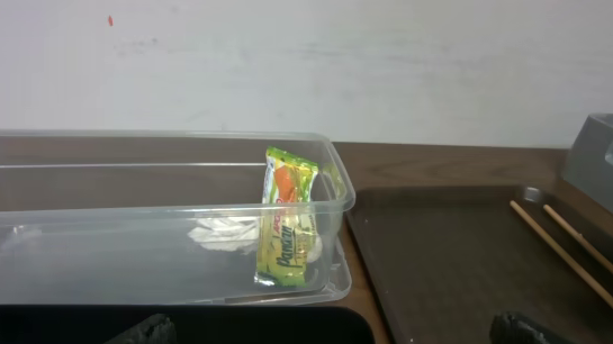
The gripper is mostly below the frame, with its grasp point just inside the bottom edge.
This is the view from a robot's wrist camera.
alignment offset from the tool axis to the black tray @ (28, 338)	20.2 cm left, then 11.6 cm down
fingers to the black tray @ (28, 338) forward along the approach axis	10.6 cm
